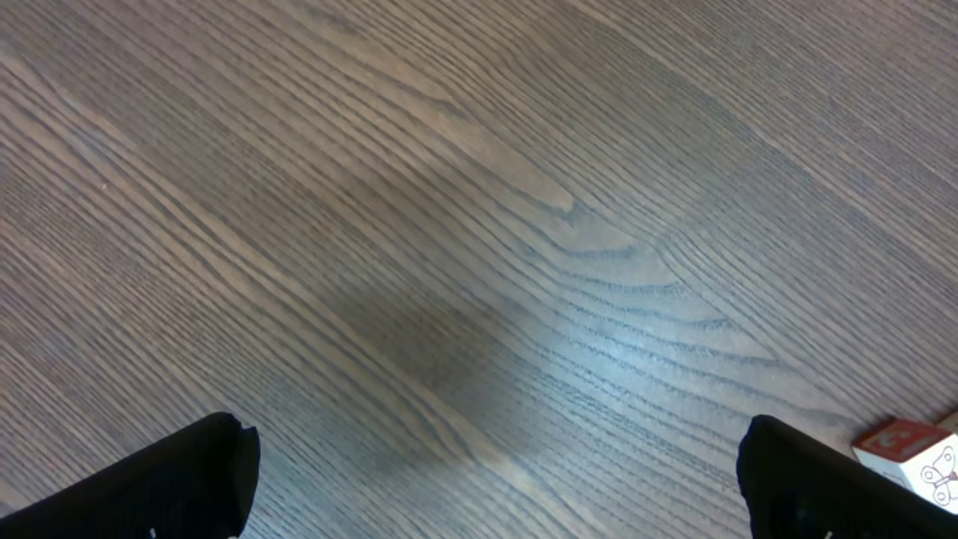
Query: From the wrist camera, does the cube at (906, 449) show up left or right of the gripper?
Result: right
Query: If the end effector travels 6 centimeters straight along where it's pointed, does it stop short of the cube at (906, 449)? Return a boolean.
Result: true
